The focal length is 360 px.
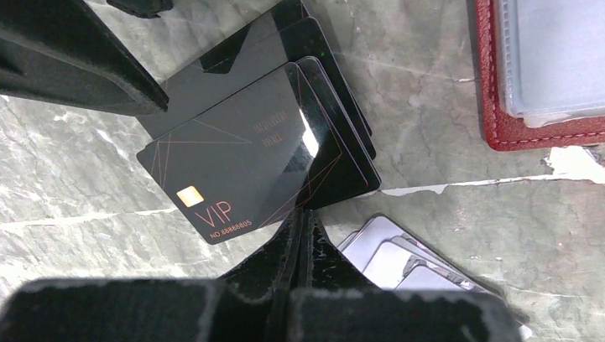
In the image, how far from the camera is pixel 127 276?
21.2cm

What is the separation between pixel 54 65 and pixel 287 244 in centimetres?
7.4

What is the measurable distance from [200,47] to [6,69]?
0.200ft

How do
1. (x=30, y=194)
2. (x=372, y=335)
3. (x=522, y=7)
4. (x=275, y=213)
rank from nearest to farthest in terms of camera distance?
1. (x=372, y=335)
2. (x=522, y=7)
3. (x=275, y=213)
4. (x=30, y=194)

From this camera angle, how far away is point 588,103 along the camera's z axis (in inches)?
3.64

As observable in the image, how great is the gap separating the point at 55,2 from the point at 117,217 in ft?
0.468

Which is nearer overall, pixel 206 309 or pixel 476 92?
pixel 206 309

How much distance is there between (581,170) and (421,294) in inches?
4.41

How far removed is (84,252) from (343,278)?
0.637 feet

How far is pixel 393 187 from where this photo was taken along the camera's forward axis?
0.443ft

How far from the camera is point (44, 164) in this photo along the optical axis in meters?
0.193

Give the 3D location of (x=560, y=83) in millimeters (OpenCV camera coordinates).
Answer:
(69, -24, 93)

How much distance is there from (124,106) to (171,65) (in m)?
0.040

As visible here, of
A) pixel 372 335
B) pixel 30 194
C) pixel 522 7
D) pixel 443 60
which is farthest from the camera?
pixel 30 194

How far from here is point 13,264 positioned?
0.246 meters

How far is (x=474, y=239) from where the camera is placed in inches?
5.26

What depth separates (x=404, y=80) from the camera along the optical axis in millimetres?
117

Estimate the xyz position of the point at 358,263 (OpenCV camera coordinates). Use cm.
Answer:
(2.4, 3.9, 15.2)

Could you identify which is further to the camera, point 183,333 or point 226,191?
point 226,191

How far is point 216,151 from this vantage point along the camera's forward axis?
0.147 meters

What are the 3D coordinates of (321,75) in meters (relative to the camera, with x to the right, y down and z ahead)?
(0.007, -0.032, 0.120)

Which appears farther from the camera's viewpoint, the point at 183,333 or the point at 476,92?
the point at 476,92

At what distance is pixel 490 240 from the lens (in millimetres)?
132
